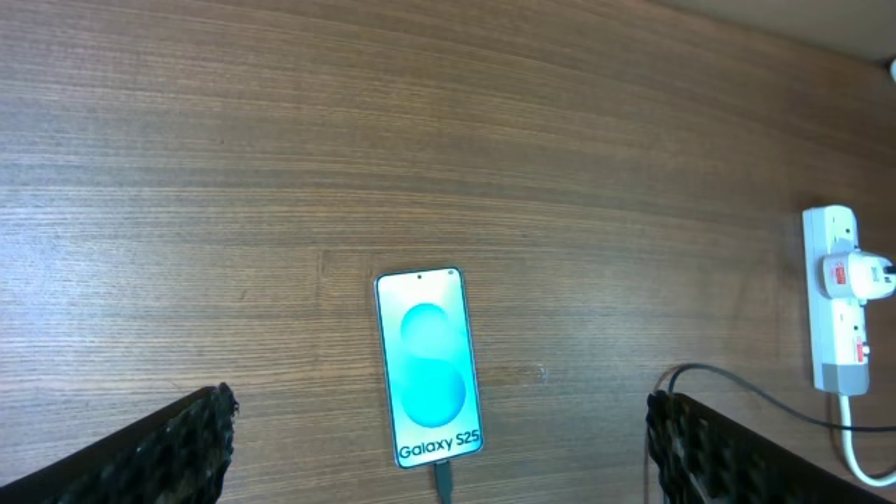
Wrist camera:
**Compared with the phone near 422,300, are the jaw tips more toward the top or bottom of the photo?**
The jaw tips are closer to the bottom edge than the phone near 422,300.

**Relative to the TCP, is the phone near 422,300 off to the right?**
no

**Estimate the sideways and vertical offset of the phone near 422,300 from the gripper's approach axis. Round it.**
Shift 0.02 m to the left and 0.11 m down.

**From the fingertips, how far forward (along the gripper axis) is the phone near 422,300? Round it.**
Around 0.23 m to go.

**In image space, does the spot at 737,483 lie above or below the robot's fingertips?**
In the picture, the spot at 737,483 is below the robot's fingertips.

